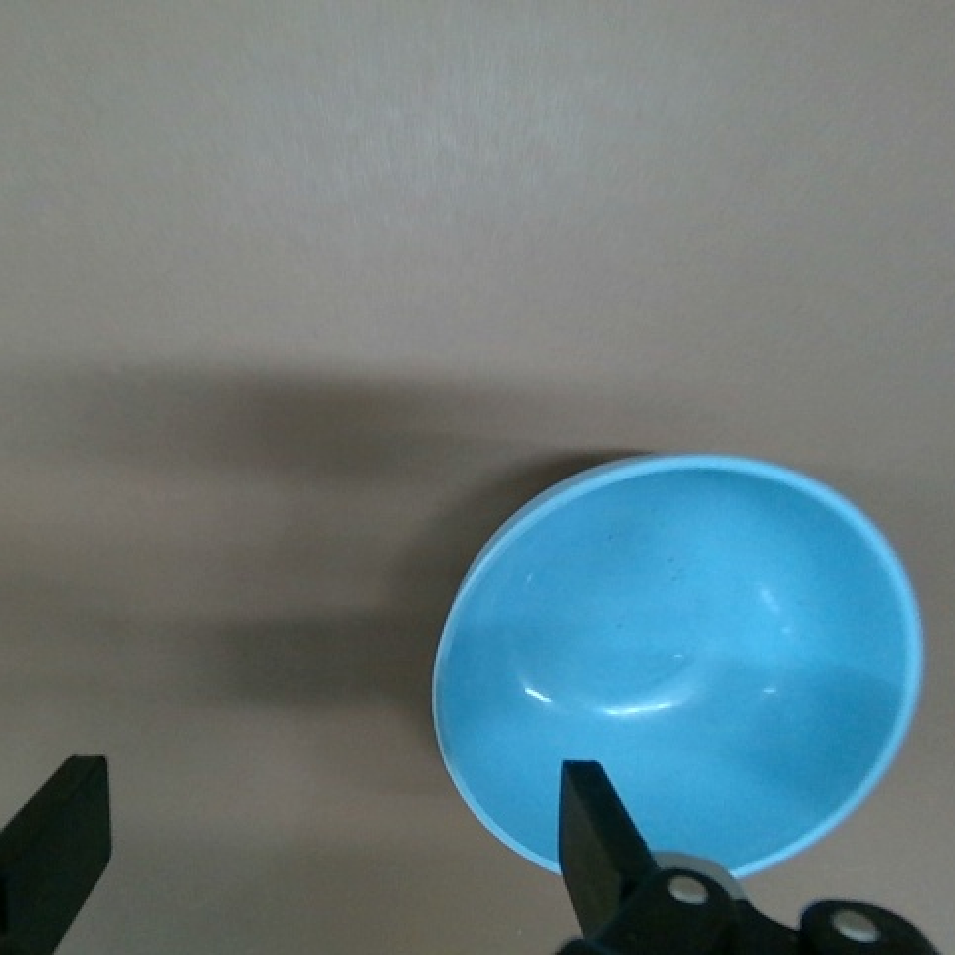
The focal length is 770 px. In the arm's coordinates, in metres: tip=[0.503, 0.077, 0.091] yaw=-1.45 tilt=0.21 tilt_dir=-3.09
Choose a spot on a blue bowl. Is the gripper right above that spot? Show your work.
Blue bowl: at (691, 621)
Going straight down, the gripper lands at: (358, 584)
Gap right in the image ≈ 0.108 m
Gap up in the image ≈ -0.010 m
Image right, in the arm's axes = (cos(yaw), sin(yaw)) = (cos(-1.45), sin(-1.45)) = (0.121, -0.993)
Image up, in the arm's axes = (-sin(yaw), cos(yaw)) = (0.993, 0.121)
Move = gap right × image right + gap up × image up = 0.108 × (0.121, -0.993) + (-0.010) × (0.993, 0.121) = (0.003, -0.108) m
Target = tip + move = (0.503, 0.077) + (0.003, -0.108) = (0.506, -0.031) m
Distance to move = √(0.003² + (-0.108)²) = 0.108 m
Lined up (within 0.02 m)? 0.108 ≥ 0.02, so no
